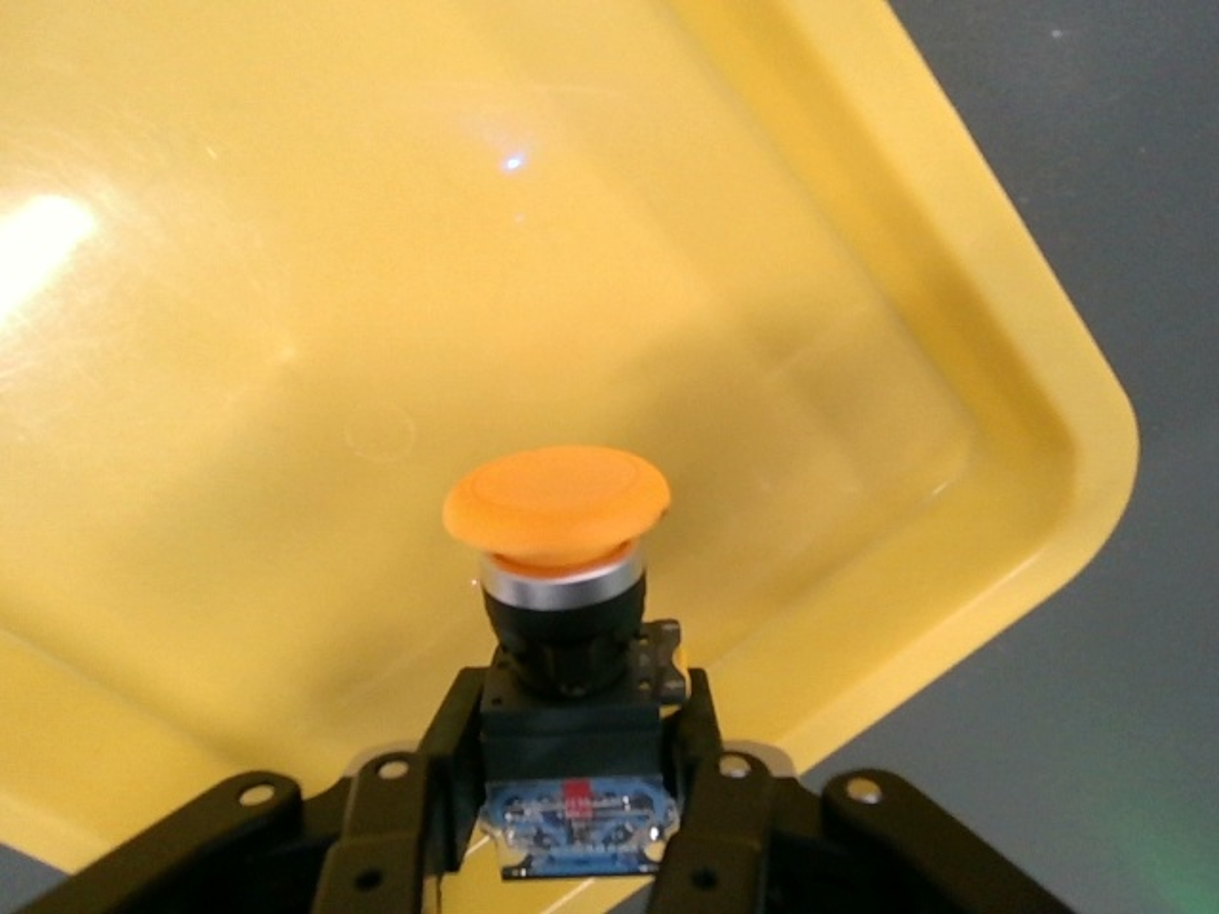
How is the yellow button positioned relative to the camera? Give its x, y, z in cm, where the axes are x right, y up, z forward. (-1.2, -0.9, 12.8)
